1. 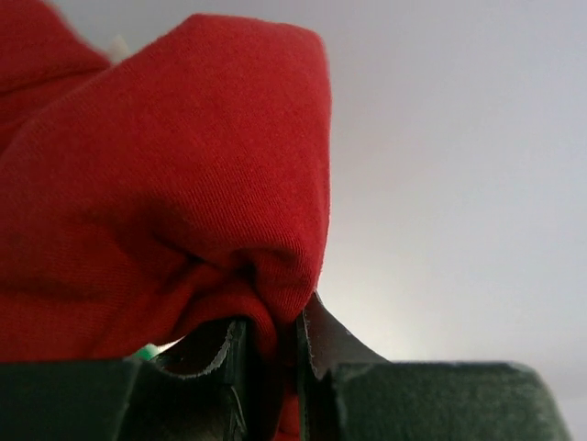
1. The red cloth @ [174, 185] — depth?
0.082 m
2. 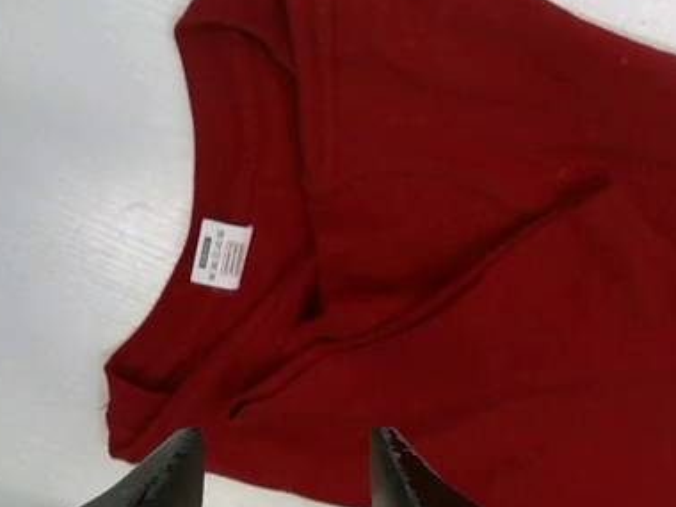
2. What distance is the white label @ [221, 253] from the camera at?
0.268 m
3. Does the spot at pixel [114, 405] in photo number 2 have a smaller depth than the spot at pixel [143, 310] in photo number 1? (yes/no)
No
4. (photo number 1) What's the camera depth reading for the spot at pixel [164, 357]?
0.073 m
